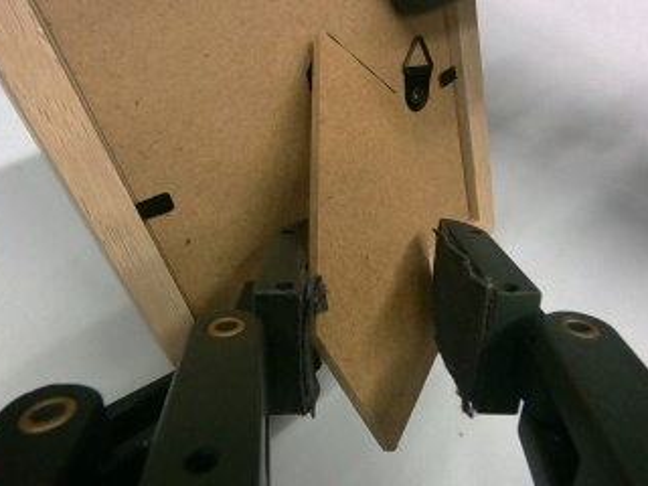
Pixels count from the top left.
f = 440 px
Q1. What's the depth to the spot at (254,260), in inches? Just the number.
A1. 5.0

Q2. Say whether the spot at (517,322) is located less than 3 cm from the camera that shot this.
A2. no

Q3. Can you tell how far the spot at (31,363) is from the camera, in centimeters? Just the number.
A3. 13.0

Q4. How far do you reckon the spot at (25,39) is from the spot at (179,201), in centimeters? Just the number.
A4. 4.5

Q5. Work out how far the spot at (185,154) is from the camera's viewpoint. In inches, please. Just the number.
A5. 4.4

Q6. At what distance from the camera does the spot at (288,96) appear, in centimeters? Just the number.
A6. 12.7

